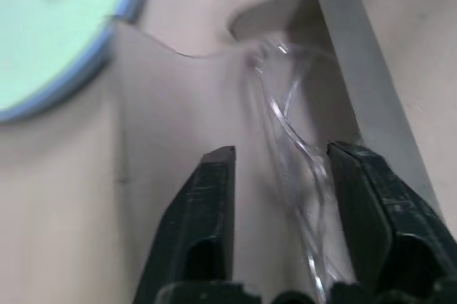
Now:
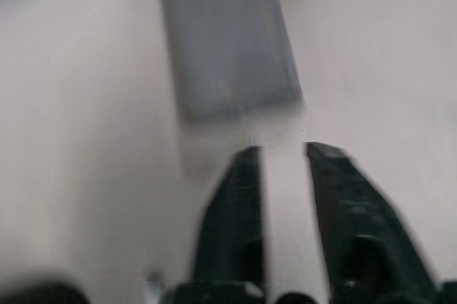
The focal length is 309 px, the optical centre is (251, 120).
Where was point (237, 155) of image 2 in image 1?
on the gripper
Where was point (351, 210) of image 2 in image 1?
on the gripper
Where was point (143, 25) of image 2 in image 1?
hidden
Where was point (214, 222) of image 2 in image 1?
on the gripper
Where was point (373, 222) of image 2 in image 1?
on the gripper
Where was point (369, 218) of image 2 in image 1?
on the gripper
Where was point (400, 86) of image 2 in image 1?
out of view
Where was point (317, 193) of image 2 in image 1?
on the gripper
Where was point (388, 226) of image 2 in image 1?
on the gripper
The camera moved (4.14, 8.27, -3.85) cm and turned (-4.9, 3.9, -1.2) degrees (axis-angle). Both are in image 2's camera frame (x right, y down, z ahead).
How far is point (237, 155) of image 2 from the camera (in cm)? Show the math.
In image 1: it moves with the camera, so can't triangulate
Depth by eye: about 9.1 cm
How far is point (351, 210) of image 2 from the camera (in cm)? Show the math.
In image 1: it moves with the camera, so can't triangulate
Depth by eye: about 6.7 cm
